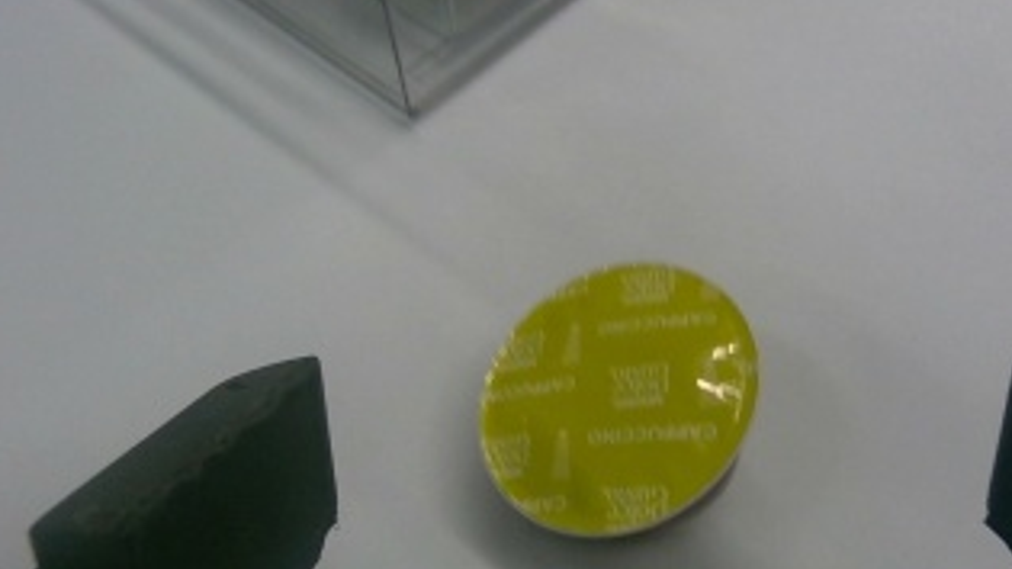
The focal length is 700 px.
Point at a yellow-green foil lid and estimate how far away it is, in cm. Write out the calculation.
Location: (621, 380)
Endpoints: (515, 506), (724, 297)
Size in pixels = √((724 − 515)² + (506 − 297)²) = 296 px
Physical size ≈ 5.2 cm
Distance from the camera = focal length × physical size ÷ size in pixels = 700 × 5.2 ÷ 296 = 12.3 cm
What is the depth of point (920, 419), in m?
0.164
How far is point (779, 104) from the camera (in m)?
0.207
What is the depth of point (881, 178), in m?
0.197
